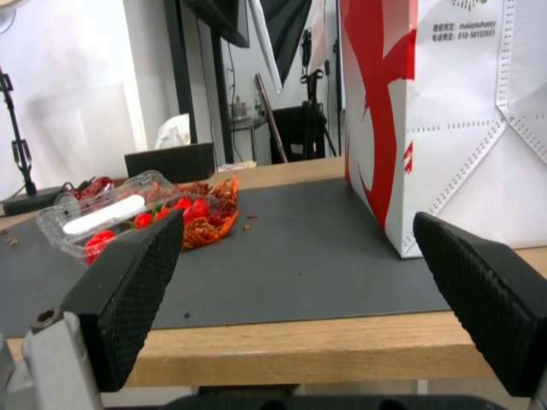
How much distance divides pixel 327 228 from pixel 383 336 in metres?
0.181

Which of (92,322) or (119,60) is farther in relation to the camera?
(119,60)

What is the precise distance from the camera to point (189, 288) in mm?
288

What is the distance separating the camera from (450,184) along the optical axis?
25.7cm

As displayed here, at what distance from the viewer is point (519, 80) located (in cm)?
23.9

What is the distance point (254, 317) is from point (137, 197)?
14.93 inches

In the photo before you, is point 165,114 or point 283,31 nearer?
point 165,114

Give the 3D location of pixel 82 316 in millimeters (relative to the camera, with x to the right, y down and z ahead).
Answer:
(-47, 20, 67)

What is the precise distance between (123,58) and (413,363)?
933 mm

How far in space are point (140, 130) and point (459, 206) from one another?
85.9 centimetres

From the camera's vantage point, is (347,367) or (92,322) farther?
(347,367)

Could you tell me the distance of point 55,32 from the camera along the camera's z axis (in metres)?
0.819

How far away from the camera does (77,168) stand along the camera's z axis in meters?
0.907

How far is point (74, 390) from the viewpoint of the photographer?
0.058 meters

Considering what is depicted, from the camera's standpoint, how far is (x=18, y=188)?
0.933m

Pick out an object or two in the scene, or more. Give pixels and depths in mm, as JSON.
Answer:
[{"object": "bag", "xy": [456, 114], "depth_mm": 246}]

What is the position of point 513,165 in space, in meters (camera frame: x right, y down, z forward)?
(0.219, -0.029, 0.252)

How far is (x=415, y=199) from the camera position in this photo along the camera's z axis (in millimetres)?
261
